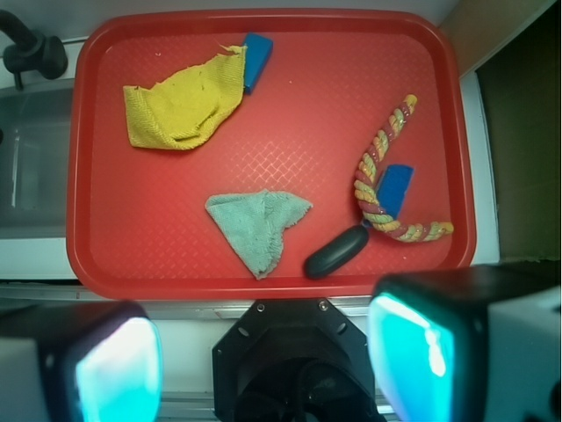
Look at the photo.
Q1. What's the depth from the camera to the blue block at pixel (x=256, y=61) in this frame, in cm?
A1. 29.1 cm.

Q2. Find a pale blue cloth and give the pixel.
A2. (x=258, y=225)

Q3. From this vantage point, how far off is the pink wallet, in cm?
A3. This image doesn't seem to have a pink wallet in it.

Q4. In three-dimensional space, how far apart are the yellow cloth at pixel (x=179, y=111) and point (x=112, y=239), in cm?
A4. It's about 14.4 cm.

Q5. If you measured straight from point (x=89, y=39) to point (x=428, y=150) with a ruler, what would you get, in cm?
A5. I get 37.9 cm.

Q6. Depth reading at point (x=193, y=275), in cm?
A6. It's about 28.0 cm away.

